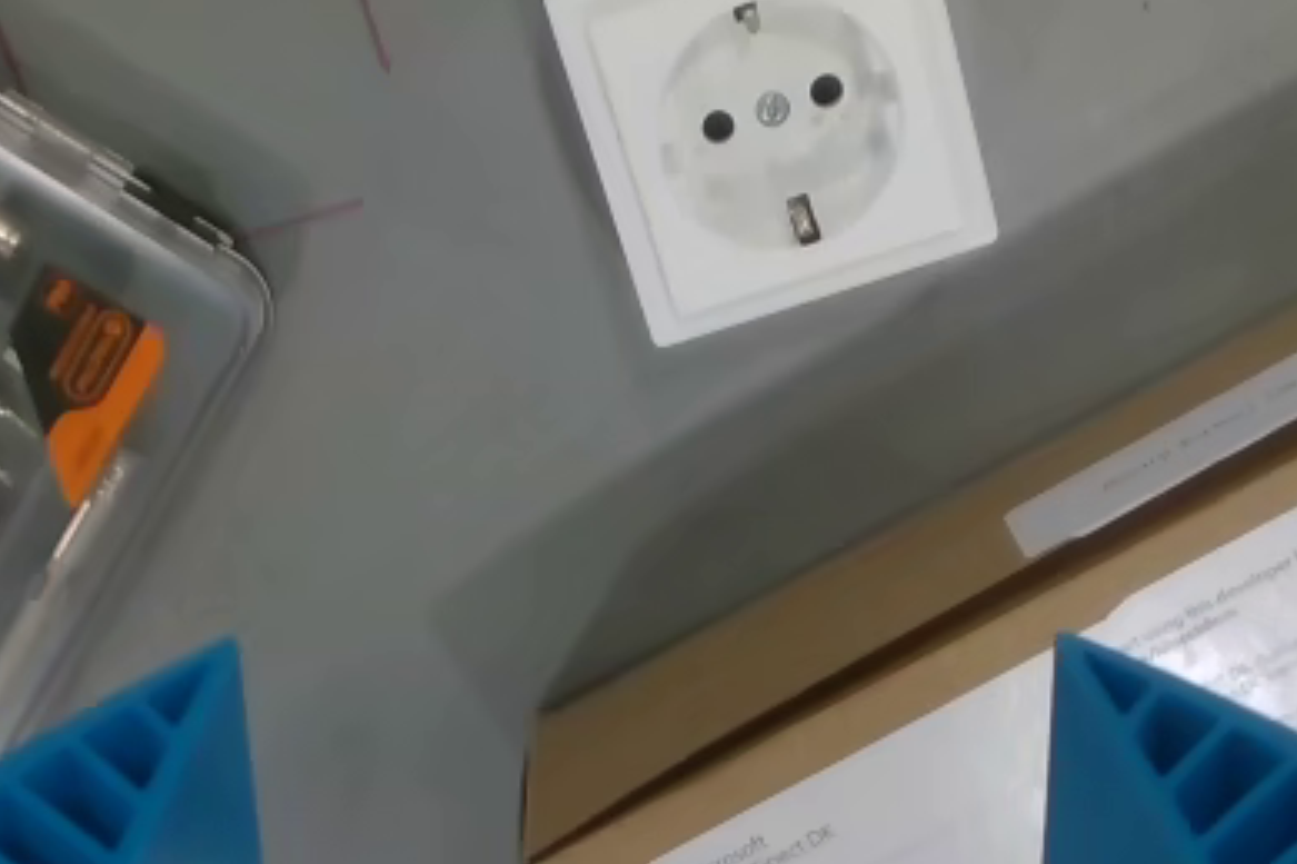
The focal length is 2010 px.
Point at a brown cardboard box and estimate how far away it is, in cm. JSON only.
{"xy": [885, 635], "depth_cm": 35.9}
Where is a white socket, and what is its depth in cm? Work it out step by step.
Location: (758, 51)
Opposite edges: (596, 153), (951, 39)
Apparent size = √((951 − 596)² + (153 − 39)²) = 373 px
Physical size ≈ 6.0 cm
Distance from the camera = focal length × physical size ÷ apparent size = 2010 × 6.0 ÷ 373 = 32.3 cm
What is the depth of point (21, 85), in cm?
37.2
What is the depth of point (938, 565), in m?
0.373
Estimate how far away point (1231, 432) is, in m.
0.349
